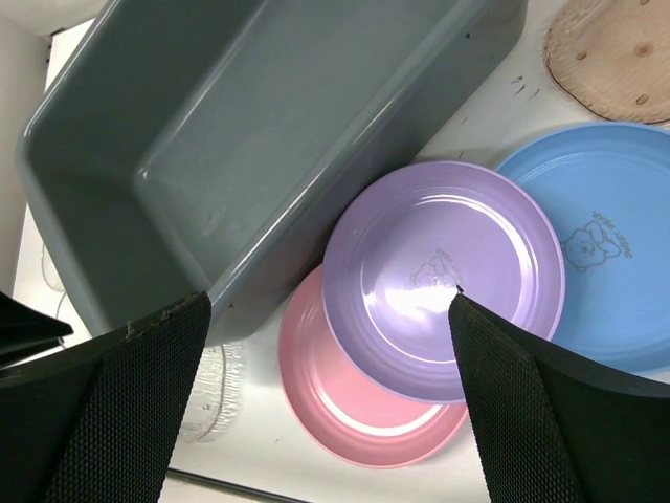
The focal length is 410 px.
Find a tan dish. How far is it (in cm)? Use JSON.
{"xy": [612, 51], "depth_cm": 35.1}
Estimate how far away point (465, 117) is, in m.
0.401
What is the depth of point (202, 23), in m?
0.525
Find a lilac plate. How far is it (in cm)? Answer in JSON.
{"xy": [445, 272], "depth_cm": 35.4}
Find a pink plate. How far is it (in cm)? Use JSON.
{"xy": [355, 402], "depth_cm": 40.0}
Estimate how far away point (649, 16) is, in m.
0.344
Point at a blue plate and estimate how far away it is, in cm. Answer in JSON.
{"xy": [607, 241], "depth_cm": 32.9}
